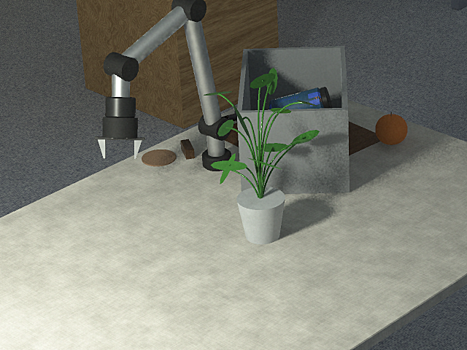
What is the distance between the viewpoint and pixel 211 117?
3595 mm

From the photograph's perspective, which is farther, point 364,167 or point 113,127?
point 364,167

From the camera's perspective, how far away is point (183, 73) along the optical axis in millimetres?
5497

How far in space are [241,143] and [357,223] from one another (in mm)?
336

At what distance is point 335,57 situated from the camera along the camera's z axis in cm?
375.9

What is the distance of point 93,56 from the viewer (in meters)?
5.849

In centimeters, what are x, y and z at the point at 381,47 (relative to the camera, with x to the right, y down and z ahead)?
(62.3, -53.7, 618.6)

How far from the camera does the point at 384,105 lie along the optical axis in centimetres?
568.7

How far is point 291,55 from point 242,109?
347 mm

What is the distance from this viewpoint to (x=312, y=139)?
11.356 ft

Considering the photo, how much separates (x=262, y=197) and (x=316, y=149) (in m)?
0.231

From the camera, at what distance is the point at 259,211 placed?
128.91 inches

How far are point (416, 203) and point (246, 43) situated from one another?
2335 mm

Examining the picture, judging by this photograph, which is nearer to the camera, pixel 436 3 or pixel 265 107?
pixel 265 107

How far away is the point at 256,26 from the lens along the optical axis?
5.705 meters

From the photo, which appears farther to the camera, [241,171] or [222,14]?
[222,14]

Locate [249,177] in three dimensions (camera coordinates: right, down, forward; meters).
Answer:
(0.038, 0.006, 3.517)
